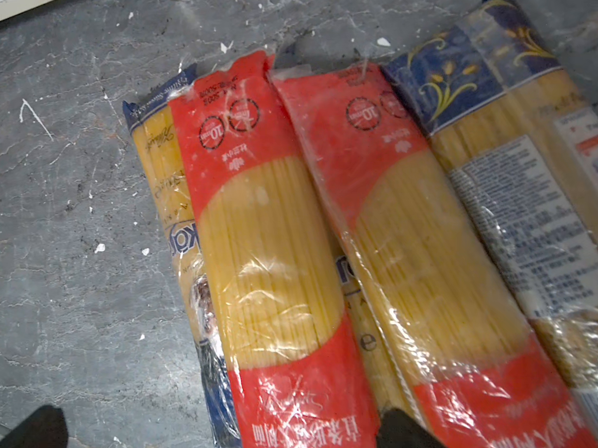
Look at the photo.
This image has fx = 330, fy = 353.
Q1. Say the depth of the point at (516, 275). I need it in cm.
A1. 21.4 centimeters

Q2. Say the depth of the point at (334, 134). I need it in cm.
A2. 20.7 centimeters

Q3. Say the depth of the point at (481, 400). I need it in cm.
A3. 18.7 centimeters

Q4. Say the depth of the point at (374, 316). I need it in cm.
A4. 20.3 centimeters

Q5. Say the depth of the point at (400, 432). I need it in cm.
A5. 9.0 centimeters

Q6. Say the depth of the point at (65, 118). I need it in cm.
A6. 29.8 centimeters

